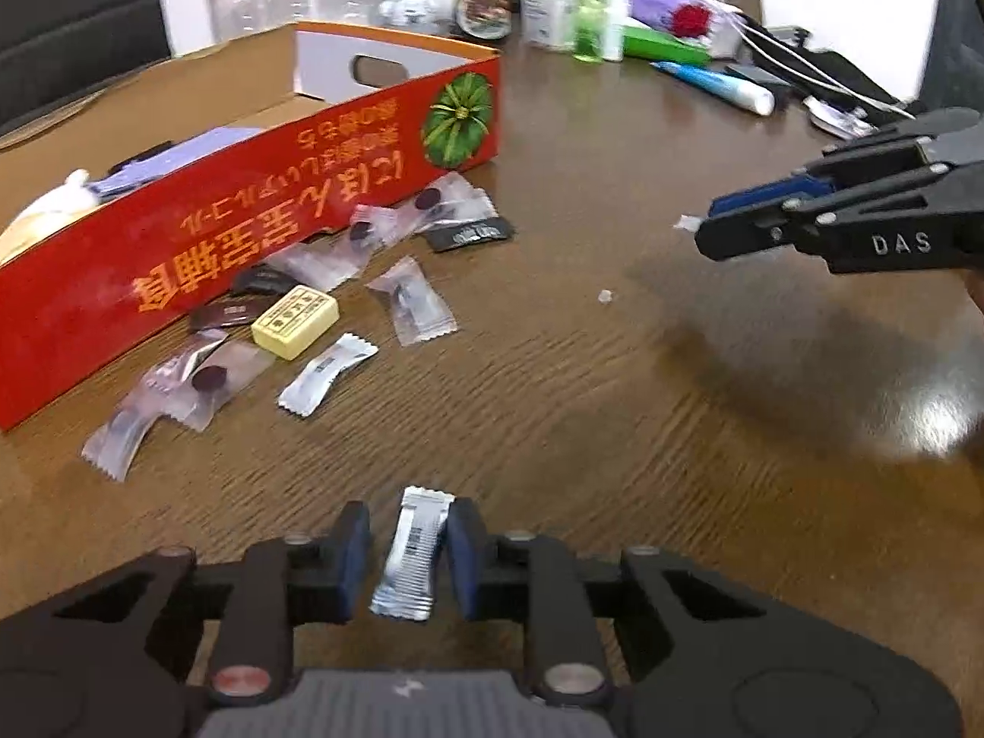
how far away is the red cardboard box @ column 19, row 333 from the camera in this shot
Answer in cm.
The red cardboard box @ column 19, row 333 sits about 19 cm away.
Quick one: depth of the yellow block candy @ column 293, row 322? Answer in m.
Looks like 0.22 m.
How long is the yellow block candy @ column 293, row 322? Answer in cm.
About 3 cm.
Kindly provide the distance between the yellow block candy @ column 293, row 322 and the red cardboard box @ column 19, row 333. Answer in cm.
My estimate is 11 cm.
